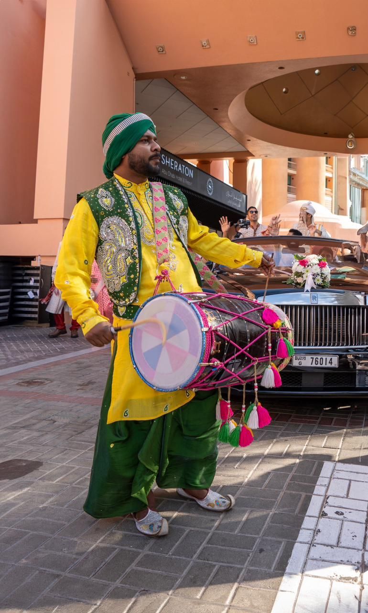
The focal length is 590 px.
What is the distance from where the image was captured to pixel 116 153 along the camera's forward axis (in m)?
3.08

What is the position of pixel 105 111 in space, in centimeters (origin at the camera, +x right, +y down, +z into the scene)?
(-178, -443, 1351)

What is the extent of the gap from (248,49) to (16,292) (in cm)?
761

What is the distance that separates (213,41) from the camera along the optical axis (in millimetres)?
13445

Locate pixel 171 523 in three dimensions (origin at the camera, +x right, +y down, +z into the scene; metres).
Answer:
(-0.07, 1.14, 3.14)

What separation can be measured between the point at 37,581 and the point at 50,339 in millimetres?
8808

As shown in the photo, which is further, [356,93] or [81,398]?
[356,93]

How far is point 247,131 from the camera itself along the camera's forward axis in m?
20.1

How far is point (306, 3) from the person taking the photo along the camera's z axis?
12.4 meters

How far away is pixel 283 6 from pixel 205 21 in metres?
1.69

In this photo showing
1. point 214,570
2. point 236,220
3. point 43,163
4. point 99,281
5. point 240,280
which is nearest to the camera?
point 214,570

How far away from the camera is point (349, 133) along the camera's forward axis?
880 inches

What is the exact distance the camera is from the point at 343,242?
23.5ft

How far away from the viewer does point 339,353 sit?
5.12 metres

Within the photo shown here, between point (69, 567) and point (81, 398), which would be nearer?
point (69, 567)

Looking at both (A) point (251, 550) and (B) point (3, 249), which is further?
(B) point (3, 249)

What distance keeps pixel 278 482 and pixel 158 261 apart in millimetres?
1669

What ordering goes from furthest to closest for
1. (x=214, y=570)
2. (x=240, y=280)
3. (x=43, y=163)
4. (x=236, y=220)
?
(x=236, y=220), (x=43, y=163), (x=240, y=280), (x=214, y=570)

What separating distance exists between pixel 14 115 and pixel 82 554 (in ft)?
45.6

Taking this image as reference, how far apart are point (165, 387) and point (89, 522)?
973 millimetres

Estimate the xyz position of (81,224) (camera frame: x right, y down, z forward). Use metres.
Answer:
(-0.51, -0.40, 2.93)

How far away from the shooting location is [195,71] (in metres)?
14.3

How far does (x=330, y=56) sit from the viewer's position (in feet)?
43.5
